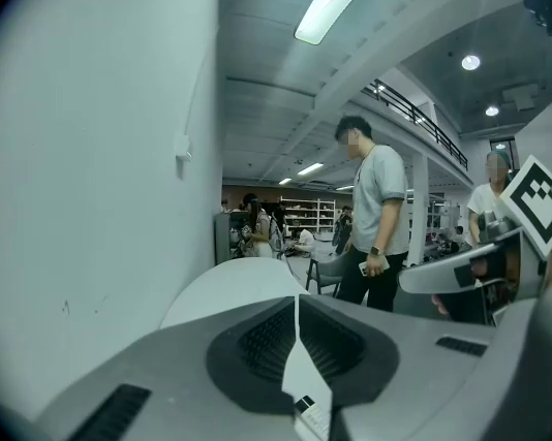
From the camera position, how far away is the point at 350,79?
0.987 m

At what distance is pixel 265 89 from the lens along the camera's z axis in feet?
5.001

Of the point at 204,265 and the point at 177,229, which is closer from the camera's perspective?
the point at 177,229

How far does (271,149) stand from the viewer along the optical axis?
347.6 cm

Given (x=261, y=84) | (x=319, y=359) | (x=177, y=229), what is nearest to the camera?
(x=319, y=359)

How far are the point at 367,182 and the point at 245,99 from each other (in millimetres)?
1648

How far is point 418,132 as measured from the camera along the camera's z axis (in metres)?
2.010

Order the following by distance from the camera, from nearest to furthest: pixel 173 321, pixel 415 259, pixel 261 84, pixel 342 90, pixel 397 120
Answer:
pixel 173 321 → pixel 342 90 → pixel 261 84 → pixel 397 120 → pixel 415 259

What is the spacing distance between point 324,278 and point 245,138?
288.9 centimetres

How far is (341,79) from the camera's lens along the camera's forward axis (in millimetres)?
1044

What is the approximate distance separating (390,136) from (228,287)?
293.7 centimetres

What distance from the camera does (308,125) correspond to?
2005 millimetres

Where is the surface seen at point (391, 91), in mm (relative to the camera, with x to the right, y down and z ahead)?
(2244, -2654, 2086)

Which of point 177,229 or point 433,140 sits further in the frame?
point 433,140

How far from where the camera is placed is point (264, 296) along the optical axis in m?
0.685

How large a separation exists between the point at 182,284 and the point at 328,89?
204.3 centimetres

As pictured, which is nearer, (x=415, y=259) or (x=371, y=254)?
(x=371, y=254)

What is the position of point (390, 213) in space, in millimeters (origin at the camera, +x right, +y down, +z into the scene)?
(630, -40, 731)

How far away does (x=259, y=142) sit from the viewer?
10.132 feet

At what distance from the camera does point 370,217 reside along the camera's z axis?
0.892 m

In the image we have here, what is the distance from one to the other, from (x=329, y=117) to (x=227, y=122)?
162.3cm

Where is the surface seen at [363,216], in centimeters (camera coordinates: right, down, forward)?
(57.8, -2.7, 93.9)

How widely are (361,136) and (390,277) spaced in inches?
38.69
